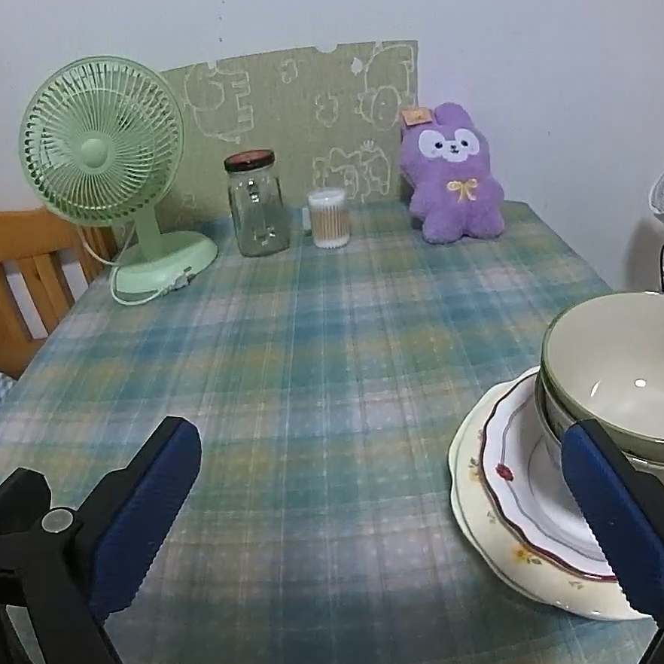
width of the purple plush seen at (455,173)? Measure in centimeters. Leave out the unit.
12.0
What's the range from the camera to the cotton swab tub seen at (329,218)? Measure in centimeters. Leave out the unit.
62.7
How far off is the cream plate seen at (542,576) from whoever took this picture? Measure in centimeters. Leave out the unit.
19.1
depth of the plaid-clothed table seen at (309,380)
Measure in centimeters. Leave out the unit.
40.6
Nearer to camera: the red-rimmed floral plate seen at (516,474), or the green fan seen at (105,162)?
red-rimmed floral plate
How far off is the green fan seen at (105,162) from the plaid-clothed table seen at (309,380)? Measure in centimeters. Leave out the unit.
34.0
